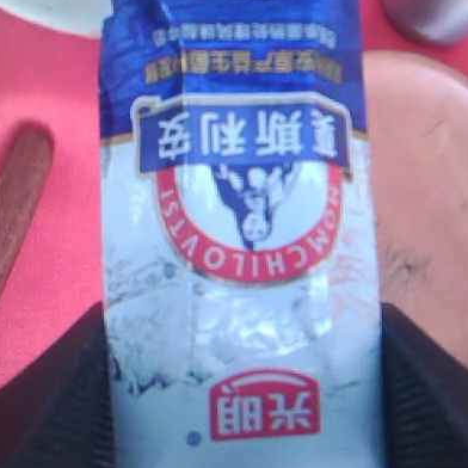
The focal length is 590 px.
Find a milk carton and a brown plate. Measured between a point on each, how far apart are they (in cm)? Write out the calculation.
Milk carton: at (239, 245), depth: about 9.2 cm
Brown plate: at (467, 215), depth: about 25.2 cm
Gap across the image: about 9.7 cm
Depth gap = 25.2 - 9.2 = 16.0 cm
Straight-line distance = sqrt(gap across the image^2 + depth gap^2) = sqrt(9.7^2 + 16.0^2) = 18.7 cm
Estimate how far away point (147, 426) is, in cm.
9.1
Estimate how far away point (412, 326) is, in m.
0.104
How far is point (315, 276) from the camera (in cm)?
9.4
